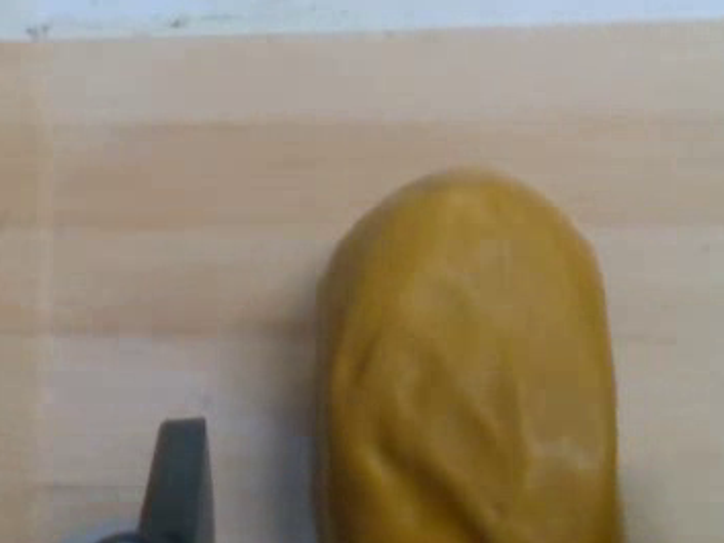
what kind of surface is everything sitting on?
a light wooden surface
Is the yellow-orange rounded vegetable near (x=470, y=400) at less than 100 millimeters from the camera? Reply YES or NO.
NO
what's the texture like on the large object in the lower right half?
it's mostly smooth with some dents and creases, especially lower down.
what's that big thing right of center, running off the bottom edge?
a rounded mustard-yellow lump, not sure what
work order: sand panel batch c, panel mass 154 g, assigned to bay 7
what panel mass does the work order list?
154 g
